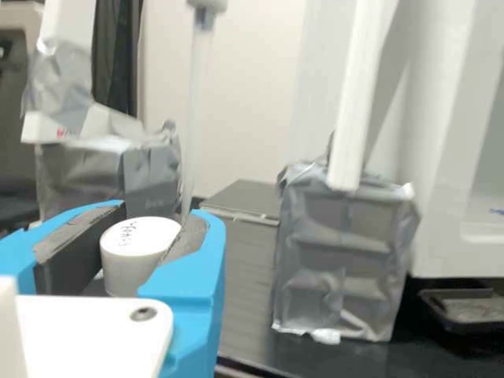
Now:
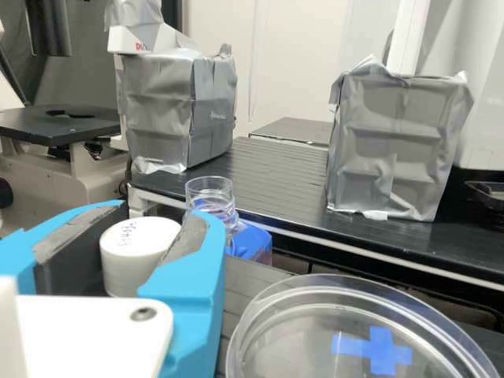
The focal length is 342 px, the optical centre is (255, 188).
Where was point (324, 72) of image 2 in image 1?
[281, 129]
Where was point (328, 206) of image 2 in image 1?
[274, 324]
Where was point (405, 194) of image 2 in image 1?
[357, 311]
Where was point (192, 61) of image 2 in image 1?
[120, 154]
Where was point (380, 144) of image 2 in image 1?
[327, 257]
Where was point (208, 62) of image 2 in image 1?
[141, 151]
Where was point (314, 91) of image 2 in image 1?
[272, 147]
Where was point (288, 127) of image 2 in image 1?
[242, 194]
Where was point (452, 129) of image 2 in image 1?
[401, 244]
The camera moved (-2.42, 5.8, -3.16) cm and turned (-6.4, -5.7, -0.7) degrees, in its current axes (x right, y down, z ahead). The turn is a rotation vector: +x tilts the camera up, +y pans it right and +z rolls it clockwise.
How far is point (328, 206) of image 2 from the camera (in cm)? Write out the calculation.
Same point in image 1: (274, 324)
Lens distortion: small
With the camera's turn undone = (274, 324) rotated by (6.4, 5.7, 0.7) degrees = (306, 283)
Disparity in y = 283 - 206 = 77 px
Pixels from centre = 283 - 188 = 95 px
Depth = (focal length * move down - pixels from centre * move ahead) / disparity = (342 * 5.8 - 95 * (-3.16)) / 77 = (1983.6 - (-300.2)) / 77 = 2283.8 / 77 = 29.7 cm
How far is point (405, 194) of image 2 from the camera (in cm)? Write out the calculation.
Same point in image 1: (357, 311)
Lens distortion: small
With the camera's turn undone = (357, 311) rotated by (6.4, 5.7, 0.7) degrees = (390, 274)
Disparity in y = 274 - 194 = 80 px
Pixels from centre = 274 - 188 = 86 px
Depth = (focal length * move down - pixels from centre * move ahead) / disparity = (342 * 5.8 - 86 * (-3.16)) / 80 = (1983.6 - (-271.76)) / 80 = 2255.36 / 80 = 28.2 cm
